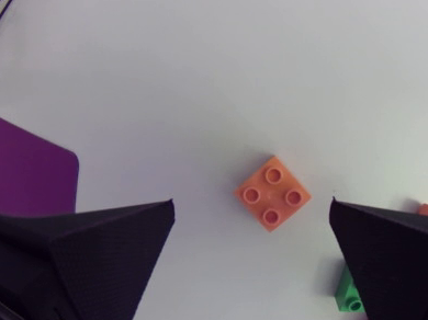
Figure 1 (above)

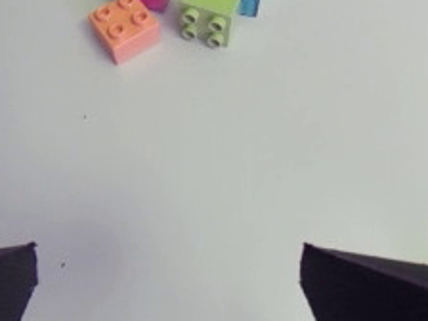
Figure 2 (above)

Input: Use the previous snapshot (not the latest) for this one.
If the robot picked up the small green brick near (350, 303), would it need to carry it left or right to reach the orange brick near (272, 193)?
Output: left
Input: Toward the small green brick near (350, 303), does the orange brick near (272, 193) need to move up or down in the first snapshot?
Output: down
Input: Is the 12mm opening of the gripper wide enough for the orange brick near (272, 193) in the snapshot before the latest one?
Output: no
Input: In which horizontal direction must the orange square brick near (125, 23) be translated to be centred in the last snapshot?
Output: right
